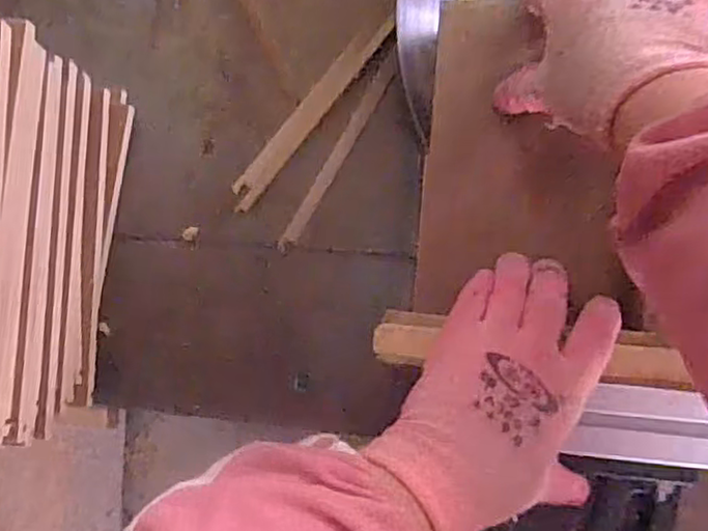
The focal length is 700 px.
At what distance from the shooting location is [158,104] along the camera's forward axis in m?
0.46

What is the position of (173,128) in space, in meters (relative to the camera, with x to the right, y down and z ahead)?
(-0.121, -0.092, 0.459)

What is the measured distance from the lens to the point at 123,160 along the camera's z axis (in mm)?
449

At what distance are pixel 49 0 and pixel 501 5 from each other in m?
0.30

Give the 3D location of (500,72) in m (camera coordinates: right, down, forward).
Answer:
(0.090, -0.121, 0.464)

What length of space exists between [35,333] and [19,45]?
5.70 inches

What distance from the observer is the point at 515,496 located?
356mm

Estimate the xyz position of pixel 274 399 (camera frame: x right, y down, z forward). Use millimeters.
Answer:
(-51, 85, 436)

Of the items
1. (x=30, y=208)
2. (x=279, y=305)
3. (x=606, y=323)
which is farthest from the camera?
(x=279, y=305)

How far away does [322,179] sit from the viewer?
1.496 feet

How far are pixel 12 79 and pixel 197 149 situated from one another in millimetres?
154

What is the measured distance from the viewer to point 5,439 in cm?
32.6

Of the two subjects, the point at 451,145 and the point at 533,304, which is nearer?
the point at 533,304

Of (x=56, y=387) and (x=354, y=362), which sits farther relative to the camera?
(x=354, y=362)

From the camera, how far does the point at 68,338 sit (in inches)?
15.42

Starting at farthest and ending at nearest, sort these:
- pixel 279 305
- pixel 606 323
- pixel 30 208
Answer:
pixel 279 305, pixel 606 323, pixel 30 208

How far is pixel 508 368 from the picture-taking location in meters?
0.37

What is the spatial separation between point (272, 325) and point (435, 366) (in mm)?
114

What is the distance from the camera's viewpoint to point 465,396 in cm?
35.9

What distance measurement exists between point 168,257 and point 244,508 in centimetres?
20.9

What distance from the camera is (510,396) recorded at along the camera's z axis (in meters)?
0.36

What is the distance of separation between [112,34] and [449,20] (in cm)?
22.5

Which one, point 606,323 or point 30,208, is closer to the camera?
point 30,208
